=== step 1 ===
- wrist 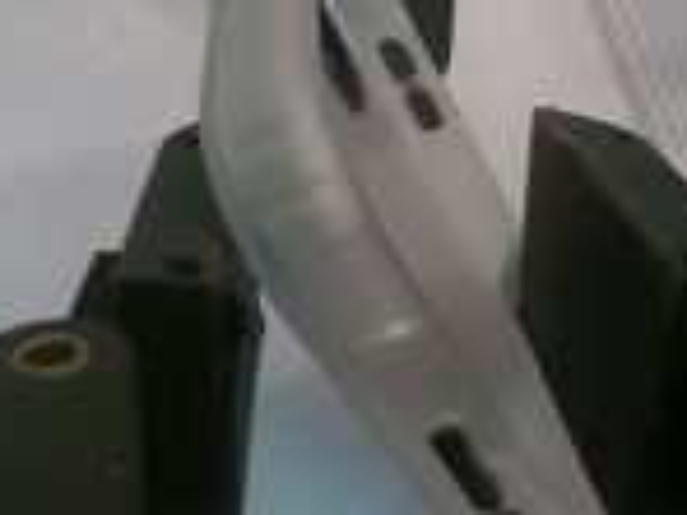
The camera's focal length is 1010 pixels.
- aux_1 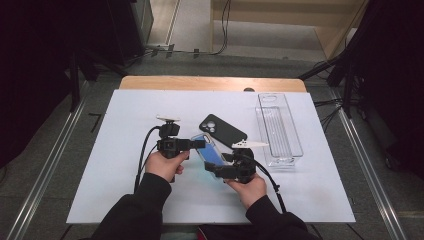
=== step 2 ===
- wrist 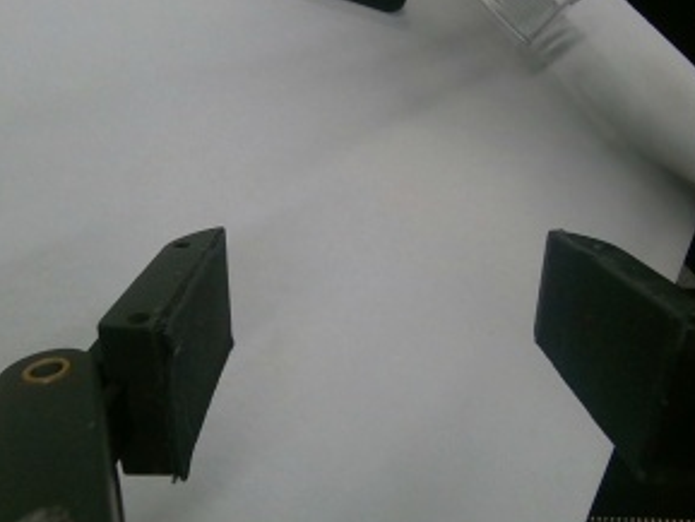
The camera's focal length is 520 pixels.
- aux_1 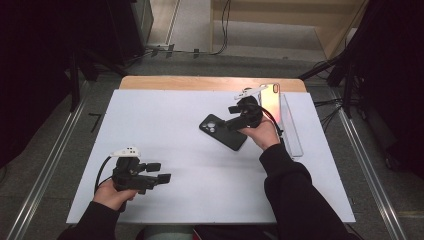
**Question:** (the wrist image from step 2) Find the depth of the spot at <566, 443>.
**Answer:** 0.208 m.

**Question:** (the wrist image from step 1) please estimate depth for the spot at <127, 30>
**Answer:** 0.194 m.

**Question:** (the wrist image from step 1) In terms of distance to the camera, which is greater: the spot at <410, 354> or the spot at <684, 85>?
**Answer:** The spot at <684, 85>.

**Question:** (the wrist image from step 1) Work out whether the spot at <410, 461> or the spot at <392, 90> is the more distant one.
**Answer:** The spot at <392, 90>.

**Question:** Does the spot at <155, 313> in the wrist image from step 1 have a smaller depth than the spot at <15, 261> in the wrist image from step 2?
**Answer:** Yes.

